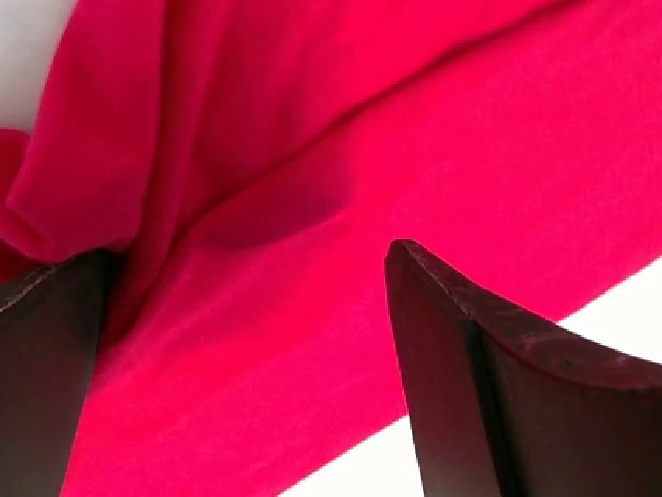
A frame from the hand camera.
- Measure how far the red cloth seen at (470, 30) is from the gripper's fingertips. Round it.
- 8 cm
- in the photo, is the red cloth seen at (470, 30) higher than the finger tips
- yes
